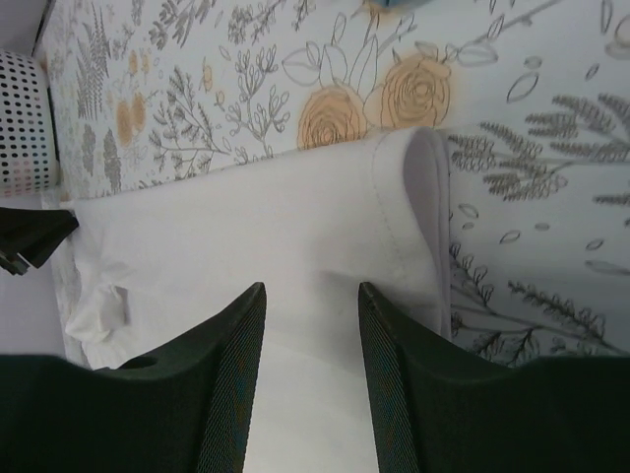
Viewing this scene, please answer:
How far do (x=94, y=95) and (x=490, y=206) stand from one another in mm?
421

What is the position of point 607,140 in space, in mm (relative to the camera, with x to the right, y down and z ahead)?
(69, -24, 90)

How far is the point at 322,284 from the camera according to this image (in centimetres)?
16.9

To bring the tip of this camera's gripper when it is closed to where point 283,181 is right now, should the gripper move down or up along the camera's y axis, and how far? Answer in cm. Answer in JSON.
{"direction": "up", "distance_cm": 4.6}

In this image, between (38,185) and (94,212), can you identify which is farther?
(38,185)

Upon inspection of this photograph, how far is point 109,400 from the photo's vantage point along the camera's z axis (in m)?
0.044

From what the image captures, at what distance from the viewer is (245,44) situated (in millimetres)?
190

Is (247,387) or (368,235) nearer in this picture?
(247,387)

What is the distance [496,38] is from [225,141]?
5.89 inches

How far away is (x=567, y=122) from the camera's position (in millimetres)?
95

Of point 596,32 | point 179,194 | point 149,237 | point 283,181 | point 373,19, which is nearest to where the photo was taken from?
point 596,32

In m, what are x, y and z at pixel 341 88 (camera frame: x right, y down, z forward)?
(0.010, -0.059, 0.149)

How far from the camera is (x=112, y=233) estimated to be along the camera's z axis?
1.331 ft

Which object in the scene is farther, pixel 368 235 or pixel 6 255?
pixel 6 255

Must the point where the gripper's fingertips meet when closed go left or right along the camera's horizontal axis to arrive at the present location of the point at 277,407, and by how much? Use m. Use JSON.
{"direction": "left", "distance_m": 0.020}

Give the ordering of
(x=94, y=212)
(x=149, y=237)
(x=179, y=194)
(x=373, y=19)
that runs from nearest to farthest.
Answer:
(x=373, y=19) → (x=179, y=194) → (x=149, y=237) → (x=94, y=212)

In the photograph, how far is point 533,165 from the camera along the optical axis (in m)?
0.102

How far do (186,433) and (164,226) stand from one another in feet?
0.846

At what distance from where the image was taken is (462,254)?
0.121m

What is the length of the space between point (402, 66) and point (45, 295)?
0.943 metres

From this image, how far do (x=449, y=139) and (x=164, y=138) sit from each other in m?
0.223

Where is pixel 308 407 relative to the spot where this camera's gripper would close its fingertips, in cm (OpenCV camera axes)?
(-0.2, 6.2, 4.0)

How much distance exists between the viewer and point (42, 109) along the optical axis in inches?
21.66

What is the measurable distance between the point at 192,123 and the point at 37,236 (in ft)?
1.233

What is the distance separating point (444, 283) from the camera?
124 millimetres

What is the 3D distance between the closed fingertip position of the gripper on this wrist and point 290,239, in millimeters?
38

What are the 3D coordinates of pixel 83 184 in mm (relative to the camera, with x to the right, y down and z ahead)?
(-295, -71, 486)
